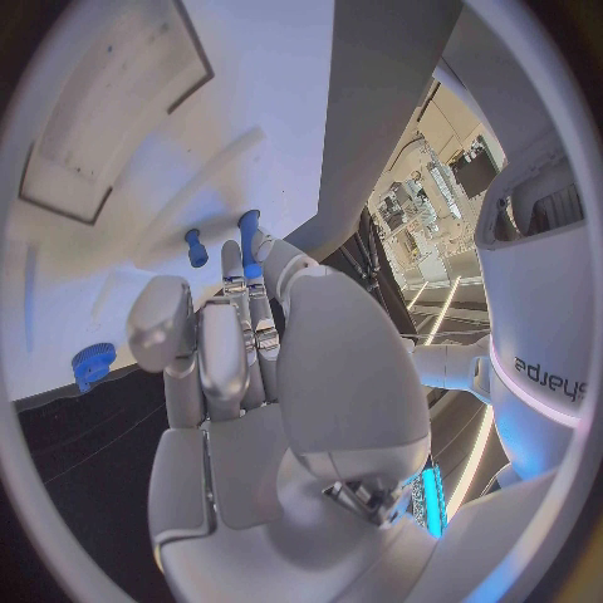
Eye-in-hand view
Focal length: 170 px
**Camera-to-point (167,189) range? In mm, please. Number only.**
68

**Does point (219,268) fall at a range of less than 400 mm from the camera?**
Yep

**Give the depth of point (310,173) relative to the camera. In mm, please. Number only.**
146

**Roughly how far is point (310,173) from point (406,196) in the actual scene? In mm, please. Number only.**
3792

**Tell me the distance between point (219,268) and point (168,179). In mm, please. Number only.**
123

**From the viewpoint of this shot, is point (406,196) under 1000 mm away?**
Nope

